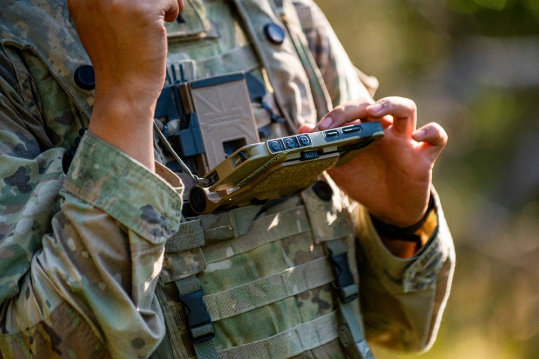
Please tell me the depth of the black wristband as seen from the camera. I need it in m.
approx. 0.95 metres
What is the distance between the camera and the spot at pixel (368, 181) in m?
approx. 0.92 metres
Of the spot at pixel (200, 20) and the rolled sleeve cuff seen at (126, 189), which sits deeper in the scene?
the spot at pixel (200, 20)
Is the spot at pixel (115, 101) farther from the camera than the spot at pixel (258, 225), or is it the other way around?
the spot at pixel (258, 225)
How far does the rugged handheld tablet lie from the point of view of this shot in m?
approx. 0.75 metres
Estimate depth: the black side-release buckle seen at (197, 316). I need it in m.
approx. 0.81 metres
